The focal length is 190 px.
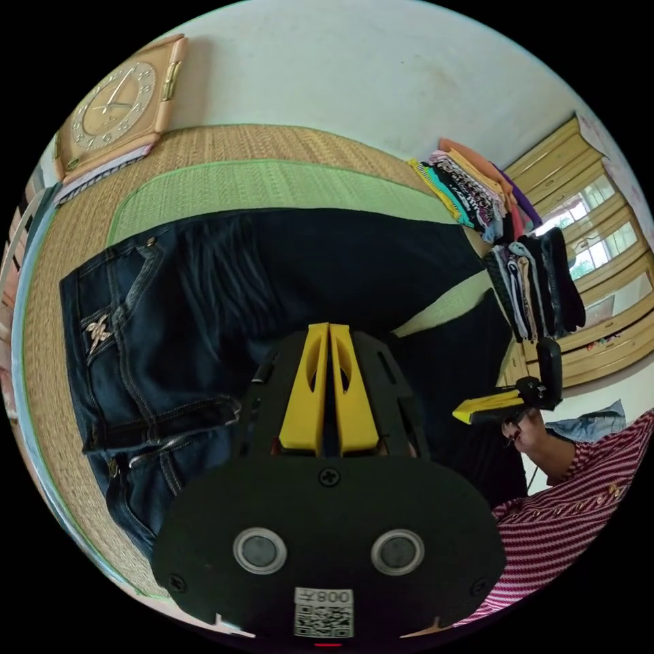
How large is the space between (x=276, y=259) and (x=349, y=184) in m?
0.348

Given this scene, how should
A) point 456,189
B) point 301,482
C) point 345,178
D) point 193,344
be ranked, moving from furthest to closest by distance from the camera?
1. point 456,189
2. point 345,178
3. point 193,344
4. point 301,482

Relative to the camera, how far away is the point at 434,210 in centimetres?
63.7

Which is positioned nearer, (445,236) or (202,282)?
(202,282)

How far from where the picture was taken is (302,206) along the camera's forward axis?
0.338 meters

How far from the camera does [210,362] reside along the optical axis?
20.7 cm

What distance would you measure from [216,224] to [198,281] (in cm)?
11.2

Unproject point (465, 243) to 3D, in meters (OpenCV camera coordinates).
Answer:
(0.585, -0.393, 0.661)

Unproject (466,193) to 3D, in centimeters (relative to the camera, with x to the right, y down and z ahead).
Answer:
(64.7, -67.3, 63.0)

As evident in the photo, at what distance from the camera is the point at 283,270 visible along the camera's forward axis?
11.02 inches

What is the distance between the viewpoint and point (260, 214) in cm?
29.2

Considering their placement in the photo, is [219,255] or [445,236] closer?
[219,255]

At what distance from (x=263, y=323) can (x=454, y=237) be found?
0.782 m

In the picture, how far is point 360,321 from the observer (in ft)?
1.037

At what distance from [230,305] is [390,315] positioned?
272mm

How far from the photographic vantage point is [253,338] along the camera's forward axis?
9.34 inches

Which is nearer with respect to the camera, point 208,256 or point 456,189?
point 208,256

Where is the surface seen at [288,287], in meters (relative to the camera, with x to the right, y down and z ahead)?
(-0.064, -0.069, 0.276)

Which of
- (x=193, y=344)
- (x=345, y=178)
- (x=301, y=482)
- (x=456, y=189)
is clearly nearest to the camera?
(x=301, y=482)

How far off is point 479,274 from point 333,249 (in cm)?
70.7

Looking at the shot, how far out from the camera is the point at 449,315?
44.0 cm

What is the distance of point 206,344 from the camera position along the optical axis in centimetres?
20.9

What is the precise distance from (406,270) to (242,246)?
1.132ft
